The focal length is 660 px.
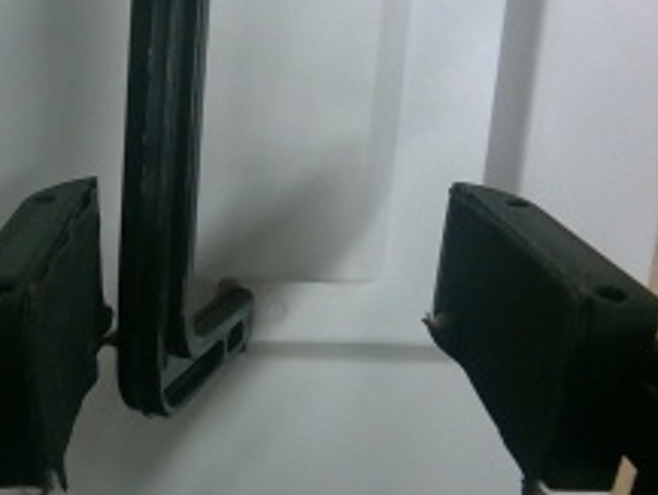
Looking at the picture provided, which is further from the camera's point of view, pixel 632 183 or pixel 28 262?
pixel 632 183

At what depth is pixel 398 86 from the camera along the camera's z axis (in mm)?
136

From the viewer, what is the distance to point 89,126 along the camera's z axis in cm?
12.4

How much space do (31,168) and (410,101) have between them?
76 mm

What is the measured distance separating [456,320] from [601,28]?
77mm

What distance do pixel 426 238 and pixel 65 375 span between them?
87 mm

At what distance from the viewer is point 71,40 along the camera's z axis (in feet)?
0.395

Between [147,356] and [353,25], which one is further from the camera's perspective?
[353,25]

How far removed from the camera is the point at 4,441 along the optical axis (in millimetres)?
70

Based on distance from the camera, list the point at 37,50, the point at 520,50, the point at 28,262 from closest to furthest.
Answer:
the point at 28,262 < the point at 37,50 < the point at 520,50

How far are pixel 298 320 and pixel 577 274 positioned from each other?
7.1 centimetres

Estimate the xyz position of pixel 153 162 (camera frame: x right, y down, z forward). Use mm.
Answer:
(-21, -10, 75)

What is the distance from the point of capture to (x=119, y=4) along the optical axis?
0.397 feet

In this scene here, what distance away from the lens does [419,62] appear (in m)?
0.137

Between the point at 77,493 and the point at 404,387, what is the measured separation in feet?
0.244

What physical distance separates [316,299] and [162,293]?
0.062 metres

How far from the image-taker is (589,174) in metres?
0.149

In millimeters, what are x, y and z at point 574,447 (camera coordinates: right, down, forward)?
(27, 23, 82)

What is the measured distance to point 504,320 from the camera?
0.090m

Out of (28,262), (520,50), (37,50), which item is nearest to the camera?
(28,262)

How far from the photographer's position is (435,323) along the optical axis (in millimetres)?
112

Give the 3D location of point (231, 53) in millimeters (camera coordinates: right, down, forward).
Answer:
(-19, -38, 126)

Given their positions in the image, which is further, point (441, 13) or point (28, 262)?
point (441, 13)
